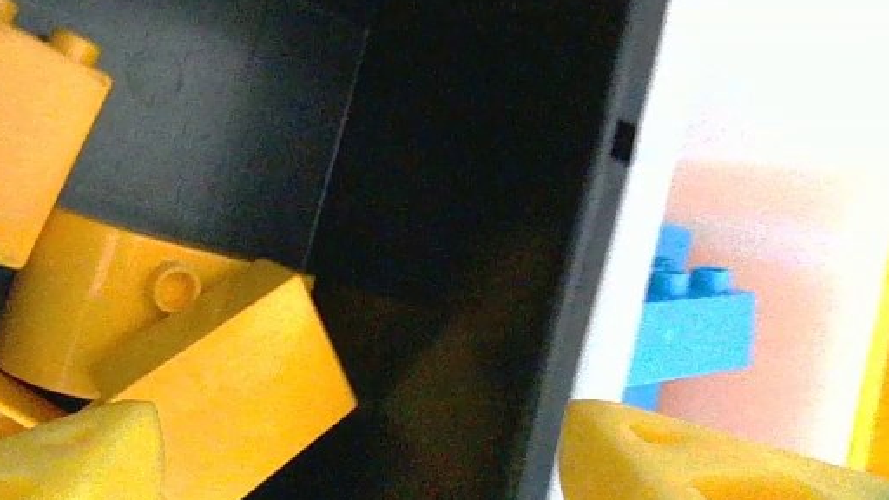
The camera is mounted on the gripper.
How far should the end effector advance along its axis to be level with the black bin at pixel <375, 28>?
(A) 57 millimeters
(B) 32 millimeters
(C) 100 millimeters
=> C
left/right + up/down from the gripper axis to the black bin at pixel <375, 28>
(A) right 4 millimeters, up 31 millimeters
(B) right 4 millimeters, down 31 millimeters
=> A
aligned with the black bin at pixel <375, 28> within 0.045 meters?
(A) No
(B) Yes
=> B
